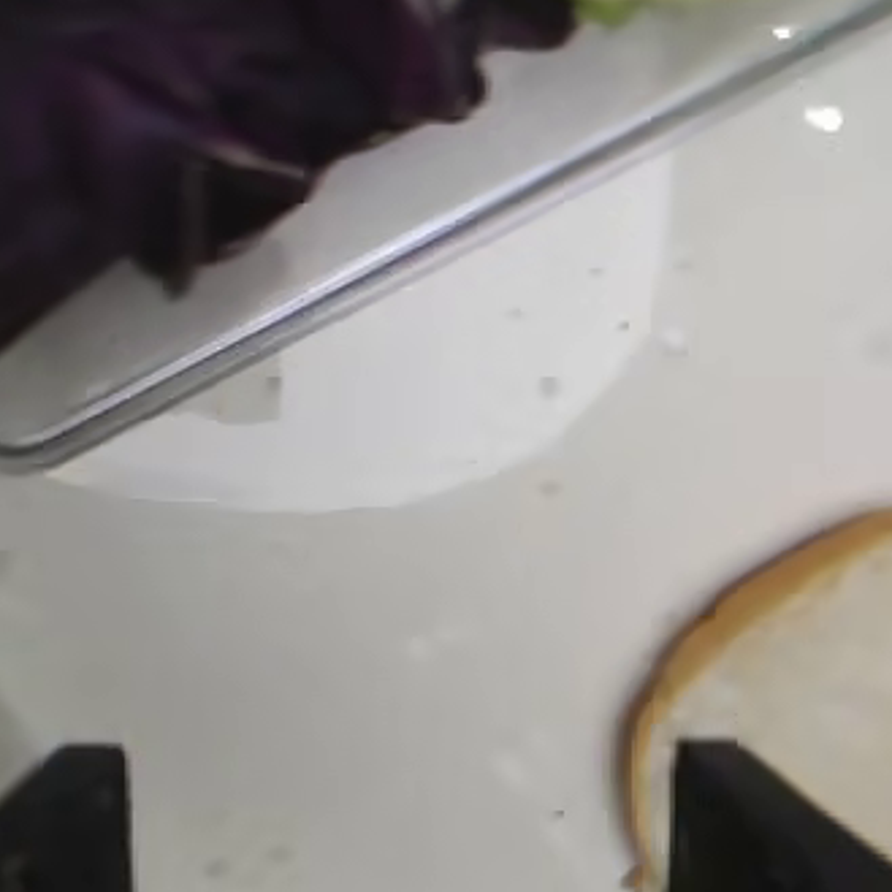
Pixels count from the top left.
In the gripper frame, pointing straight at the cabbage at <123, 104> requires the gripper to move up.
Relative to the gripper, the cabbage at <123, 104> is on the left.
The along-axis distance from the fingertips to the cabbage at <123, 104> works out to 5.0 cm.
